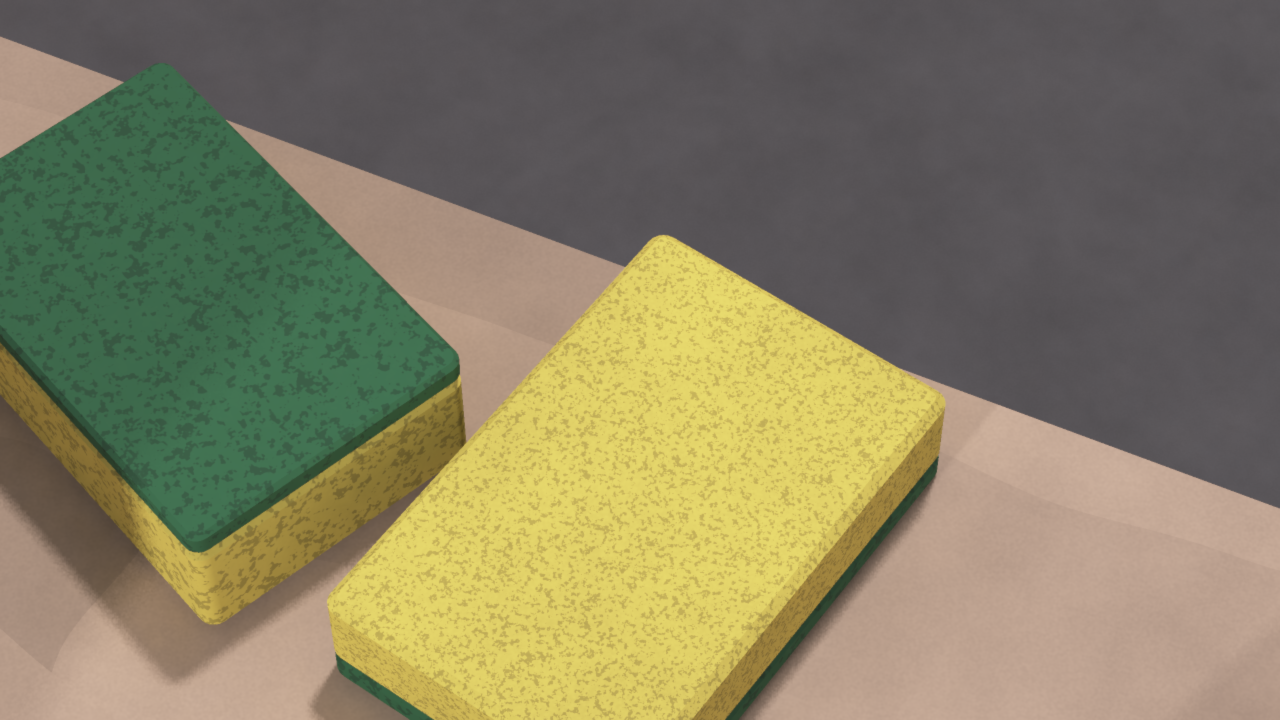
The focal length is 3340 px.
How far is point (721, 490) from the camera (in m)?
0.631
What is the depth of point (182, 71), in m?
1.785
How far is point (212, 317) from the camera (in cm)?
64.5
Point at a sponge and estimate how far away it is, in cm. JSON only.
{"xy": [643, 512], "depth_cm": 62.8}
